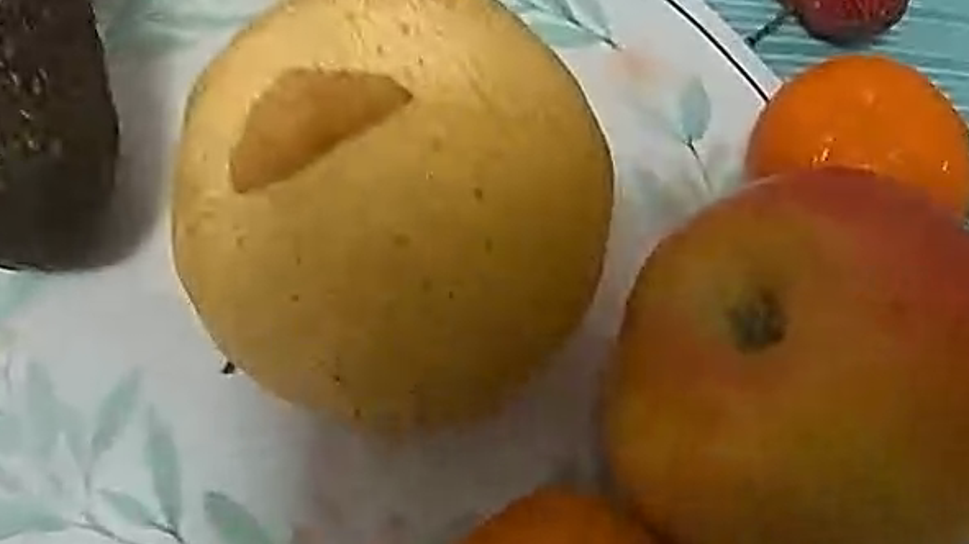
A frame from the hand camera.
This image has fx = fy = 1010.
**Using the red-yellow apple as the anchor, say whether the white leaf-pattern plate at (38, 477) is right or left of it in the image.**
left

**Pretend the robot grabs the yellow pear and brings it to the white leaf-pattern plate at (38, 477). Does the gripper carry it left or right in the frame?**
left

**Estimate the width of the yellow pear: is it above 100 mm? Write 1 for yes and 0 for no.**
0

**To get the yellow pear onto the red-yellow apple, is the required image direction down or up?**
down

